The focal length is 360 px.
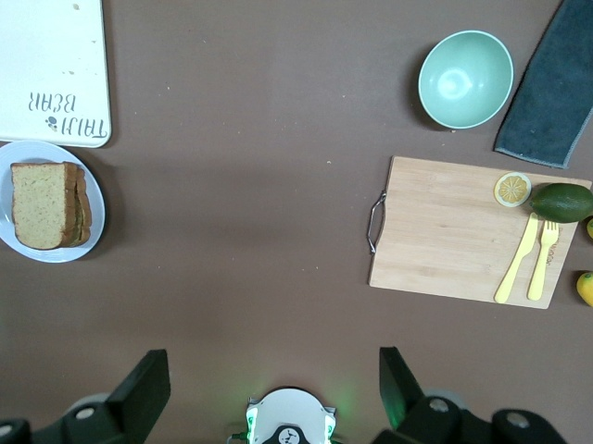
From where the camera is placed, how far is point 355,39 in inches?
21.88

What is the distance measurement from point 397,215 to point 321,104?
228 mm

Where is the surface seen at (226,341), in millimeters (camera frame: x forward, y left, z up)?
(721, 145, -239)

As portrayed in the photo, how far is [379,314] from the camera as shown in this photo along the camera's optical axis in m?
0.68

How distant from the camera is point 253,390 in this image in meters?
0.75

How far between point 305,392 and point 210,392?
202mm

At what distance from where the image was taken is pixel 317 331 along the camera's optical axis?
70.2 cm

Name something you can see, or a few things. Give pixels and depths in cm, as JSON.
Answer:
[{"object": "cutting board", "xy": [463, 232], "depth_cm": 61.9}]

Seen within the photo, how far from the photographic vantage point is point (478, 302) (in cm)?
66.3

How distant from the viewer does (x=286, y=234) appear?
65.0 centimetres

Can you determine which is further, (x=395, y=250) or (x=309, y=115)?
(x=395, y=250)

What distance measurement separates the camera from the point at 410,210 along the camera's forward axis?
615 millimetres

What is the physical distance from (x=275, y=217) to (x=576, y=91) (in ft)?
1.72

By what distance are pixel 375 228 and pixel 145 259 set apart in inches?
17.08

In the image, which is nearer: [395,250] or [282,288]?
[395,250]

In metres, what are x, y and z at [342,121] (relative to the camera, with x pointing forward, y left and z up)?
(0.591, -0.072, 0.168)

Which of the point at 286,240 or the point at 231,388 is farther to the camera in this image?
the point at 231,388

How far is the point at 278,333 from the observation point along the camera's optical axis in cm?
70.8
